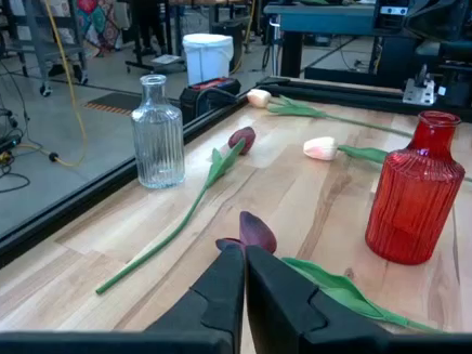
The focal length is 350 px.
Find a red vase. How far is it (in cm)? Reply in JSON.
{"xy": [421, 177], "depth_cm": 27.5}
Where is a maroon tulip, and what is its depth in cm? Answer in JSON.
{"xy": [256, 233], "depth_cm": 30.1}
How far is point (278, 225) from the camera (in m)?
0.36
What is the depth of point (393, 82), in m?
0.96
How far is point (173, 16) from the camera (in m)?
4.71
